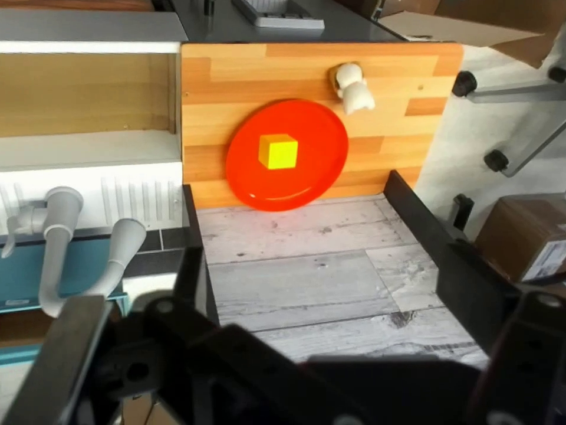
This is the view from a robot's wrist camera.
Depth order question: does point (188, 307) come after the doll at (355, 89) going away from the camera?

no

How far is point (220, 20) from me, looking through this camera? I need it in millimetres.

That's 652 millimetres.

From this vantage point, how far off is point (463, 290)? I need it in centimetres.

Its depth is about 13.9 centimetres.

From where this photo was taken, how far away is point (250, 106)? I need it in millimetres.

Point (250, 106) sits about 600 millimetres away.

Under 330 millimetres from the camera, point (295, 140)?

no

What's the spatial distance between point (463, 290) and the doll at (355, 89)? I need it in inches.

That's roughly 20.2 inches.

